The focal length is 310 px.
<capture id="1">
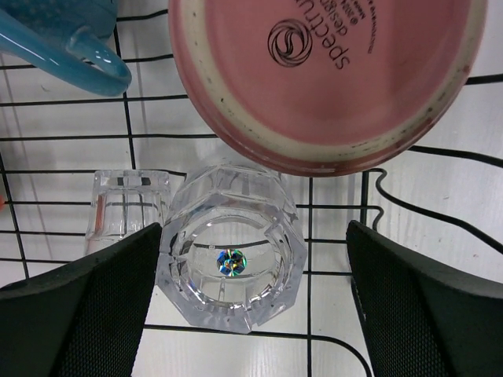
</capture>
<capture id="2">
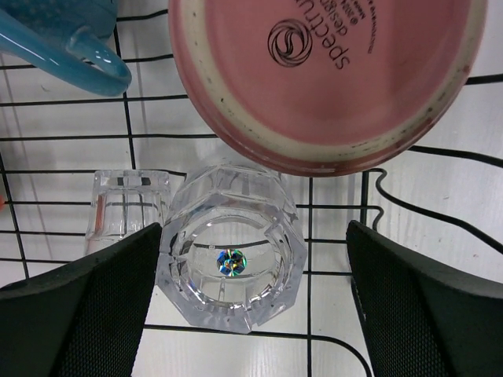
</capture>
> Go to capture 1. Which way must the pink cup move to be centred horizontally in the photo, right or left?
Left.
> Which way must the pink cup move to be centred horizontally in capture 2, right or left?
Left.
